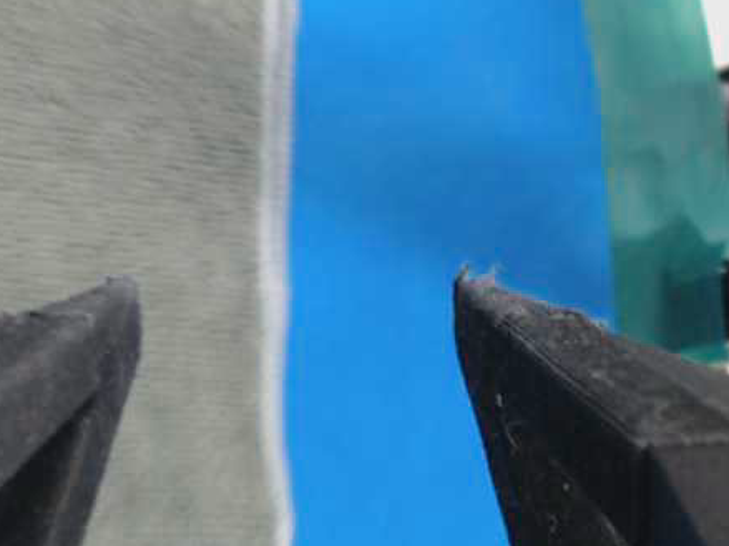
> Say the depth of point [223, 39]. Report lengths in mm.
287
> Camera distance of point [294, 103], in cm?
30.0
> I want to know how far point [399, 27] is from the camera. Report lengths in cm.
31.9
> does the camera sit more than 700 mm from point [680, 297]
No.
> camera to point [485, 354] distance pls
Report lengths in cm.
13.9
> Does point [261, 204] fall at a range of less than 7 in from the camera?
No.
